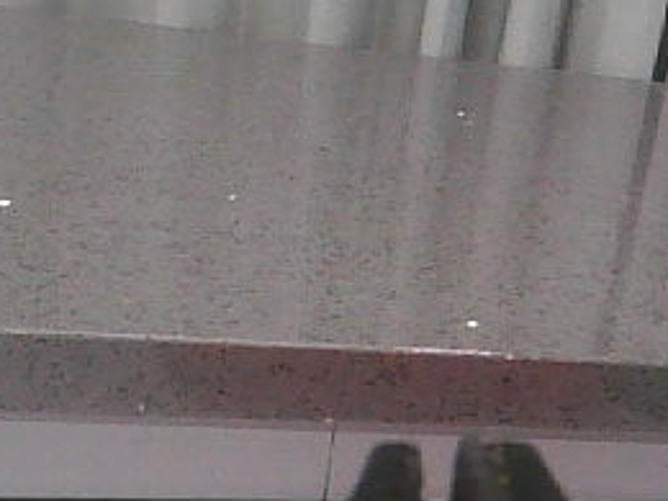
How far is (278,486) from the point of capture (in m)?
0.612

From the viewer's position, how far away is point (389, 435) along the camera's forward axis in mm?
603

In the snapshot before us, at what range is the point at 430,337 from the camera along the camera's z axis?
60.0 centimetres

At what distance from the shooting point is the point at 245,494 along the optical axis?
2.009 ft

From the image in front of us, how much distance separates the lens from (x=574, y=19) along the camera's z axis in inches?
49.97

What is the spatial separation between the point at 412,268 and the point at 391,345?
0.347 ft

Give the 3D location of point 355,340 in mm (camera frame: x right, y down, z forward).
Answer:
(10, 42, 588)

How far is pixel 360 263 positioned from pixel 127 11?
619 millimetres

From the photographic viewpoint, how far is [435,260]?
698 millimetres

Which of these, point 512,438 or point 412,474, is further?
point 512,438

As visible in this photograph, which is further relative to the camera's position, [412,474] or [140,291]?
[140,291]

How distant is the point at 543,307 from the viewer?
654 mm

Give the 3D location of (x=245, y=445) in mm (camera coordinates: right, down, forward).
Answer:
(-41, 92, 600)

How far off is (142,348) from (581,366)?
20.5 cm

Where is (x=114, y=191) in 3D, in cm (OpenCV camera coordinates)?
(-12.6, -3.4, 74.7)

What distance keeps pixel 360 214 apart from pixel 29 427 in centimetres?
25.3

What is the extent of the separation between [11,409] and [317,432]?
13.7 centimetres

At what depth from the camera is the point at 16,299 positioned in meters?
0.590

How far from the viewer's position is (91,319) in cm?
57.7

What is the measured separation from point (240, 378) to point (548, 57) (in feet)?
2.533
